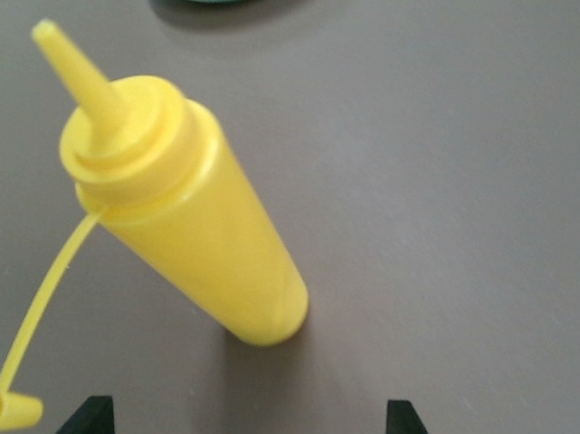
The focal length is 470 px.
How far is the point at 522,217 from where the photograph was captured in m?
0.24

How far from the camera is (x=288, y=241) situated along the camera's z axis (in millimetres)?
268

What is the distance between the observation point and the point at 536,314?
217 mm

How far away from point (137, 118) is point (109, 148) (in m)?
0.01

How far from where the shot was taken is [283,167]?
294 millimetres

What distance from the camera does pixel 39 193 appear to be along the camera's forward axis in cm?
33.8

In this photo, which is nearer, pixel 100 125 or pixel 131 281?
pixel 100 125

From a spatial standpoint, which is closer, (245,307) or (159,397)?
(245,307)

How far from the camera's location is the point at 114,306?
27.5 cm

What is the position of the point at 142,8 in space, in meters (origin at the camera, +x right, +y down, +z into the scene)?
(-0.131, -0.184, 0.416)

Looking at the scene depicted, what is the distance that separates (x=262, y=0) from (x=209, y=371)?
0.29 meters

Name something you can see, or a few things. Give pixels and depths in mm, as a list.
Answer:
- bottle (187,219): 133 mm

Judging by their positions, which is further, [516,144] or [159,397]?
[516,144]

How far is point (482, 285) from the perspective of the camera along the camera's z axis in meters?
0.23

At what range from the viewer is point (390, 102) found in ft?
0.98

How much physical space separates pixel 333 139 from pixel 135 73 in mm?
184

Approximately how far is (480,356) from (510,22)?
0.22 meters

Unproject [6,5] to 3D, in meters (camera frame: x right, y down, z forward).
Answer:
(-0.290, -0.216, 0.479)
